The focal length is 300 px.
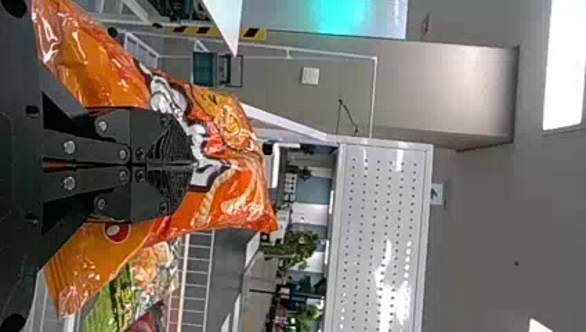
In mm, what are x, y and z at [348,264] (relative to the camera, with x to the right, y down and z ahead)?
(112, 201, 600)

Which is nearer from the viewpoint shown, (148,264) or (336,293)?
(148,264)

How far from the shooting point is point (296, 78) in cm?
225.9

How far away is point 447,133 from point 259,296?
18.574 feet

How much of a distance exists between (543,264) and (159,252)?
2202 millimetres

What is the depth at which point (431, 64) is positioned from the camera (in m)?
2.208

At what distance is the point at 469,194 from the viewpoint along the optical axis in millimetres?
2663

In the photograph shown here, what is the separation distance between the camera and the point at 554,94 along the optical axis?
185.8 cm

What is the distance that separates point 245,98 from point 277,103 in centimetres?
24.7

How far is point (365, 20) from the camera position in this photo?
2366 mm

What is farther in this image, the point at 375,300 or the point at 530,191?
the point at 530,191

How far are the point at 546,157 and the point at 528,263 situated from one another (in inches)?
27.12

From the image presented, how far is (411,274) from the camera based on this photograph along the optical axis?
600mm

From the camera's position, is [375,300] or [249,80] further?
[249,80]

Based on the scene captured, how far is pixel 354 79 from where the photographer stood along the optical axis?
2.238 m

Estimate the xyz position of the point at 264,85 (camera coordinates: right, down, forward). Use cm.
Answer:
(-21.6, -60.5, 227.4)

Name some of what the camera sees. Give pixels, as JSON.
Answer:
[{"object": "orange snack bag", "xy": [235, 130]}]

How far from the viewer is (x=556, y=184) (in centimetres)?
176.2
